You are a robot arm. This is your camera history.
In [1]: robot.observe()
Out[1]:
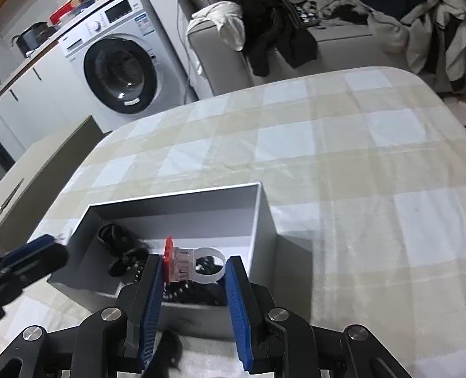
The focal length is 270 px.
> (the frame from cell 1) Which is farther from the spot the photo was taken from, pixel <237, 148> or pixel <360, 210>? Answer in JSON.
{"result": "pixel <237, 148>"}
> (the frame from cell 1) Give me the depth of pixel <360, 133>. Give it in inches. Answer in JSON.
{"result_in": 11.7}
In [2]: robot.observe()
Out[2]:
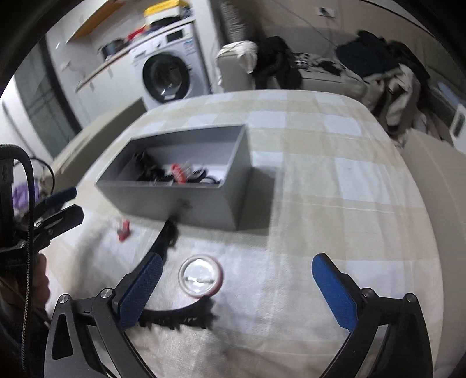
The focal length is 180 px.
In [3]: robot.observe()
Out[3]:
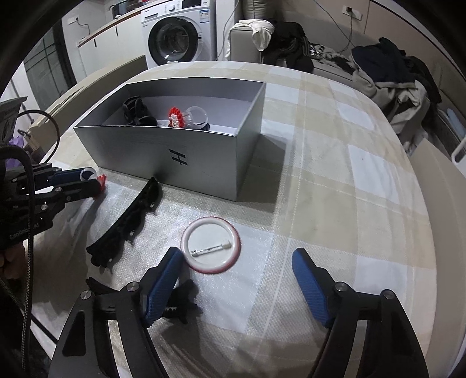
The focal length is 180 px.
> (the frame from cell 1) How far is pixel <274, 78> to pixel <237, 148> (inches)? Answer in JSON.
{"result_in": 30.0}
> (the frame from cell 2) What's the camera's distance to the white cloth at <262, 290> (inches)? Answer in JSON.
{"result_in": 5.5}
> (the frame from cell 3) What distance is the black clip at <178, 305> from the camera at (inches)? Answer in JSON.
{"result_in": 3.8}
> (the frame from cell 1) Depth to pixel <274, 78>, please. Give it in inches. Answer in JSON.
{"result_in": 39.1}
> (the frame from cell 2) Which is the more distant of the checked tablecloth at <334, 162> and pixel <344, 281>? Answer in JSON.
{"result": "checked tablecloth at <334, 162>"}
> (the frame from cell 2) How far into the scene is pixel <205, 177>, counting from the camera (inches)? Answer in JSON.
{"result_in": 7.5}
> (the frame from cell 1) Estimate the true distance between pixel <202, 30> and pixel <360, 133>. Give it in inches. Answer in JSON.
{"result_in": 34.8}
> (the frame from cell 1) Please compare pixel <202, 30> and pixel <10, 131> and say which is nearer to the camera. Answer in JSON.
{"result": "pixel <202, 30>"}
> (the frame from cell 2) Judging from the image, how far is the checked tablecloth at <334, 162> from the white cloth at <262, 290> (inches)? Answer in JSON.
{"result_in": 7.5}
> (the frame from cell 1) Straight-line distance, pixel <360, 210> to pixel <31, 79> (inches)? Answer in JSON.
{"result_in": 82.3}
